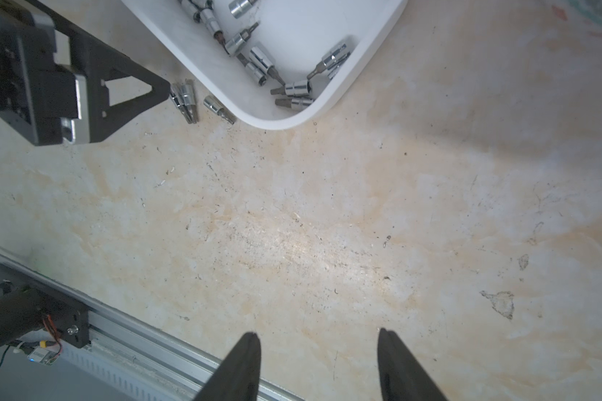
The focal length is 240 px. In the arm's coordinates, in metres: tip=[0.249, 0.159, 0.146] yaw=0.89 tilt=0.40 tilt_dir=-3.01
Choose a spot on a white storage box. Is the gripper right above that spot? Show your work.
White storage box: at (320, 4)
Where the gripper would land: (364, 226)
Error right in the image ≈ -0.042 m
Error up in the image ≈ 0.172 m
Image right, in the arm's axes = (cos(yaw), sin(yaw)) = (cos(0.89), sin(0.89)) = (0.629, 0.777)
Image up, in the arm's axes = (-sin(yaw), cos(yaw)) = (-0.777, 0.629)
Move = error right × image right + error up × image up = -0.042 × (0.629, 0.777) + 0.172 × (-0.777, 0.629) = (-0.160, 0.076) m
Target = tip + move = (0.249, 0.159) + (-0.160, 0.076) = (0.089, 0.235) m
Distance to move = √((-0.160)² + 0.076²) = 0.177 m
Lined up (within 0.02 m)? 0.177 ≥ 0.02, so no
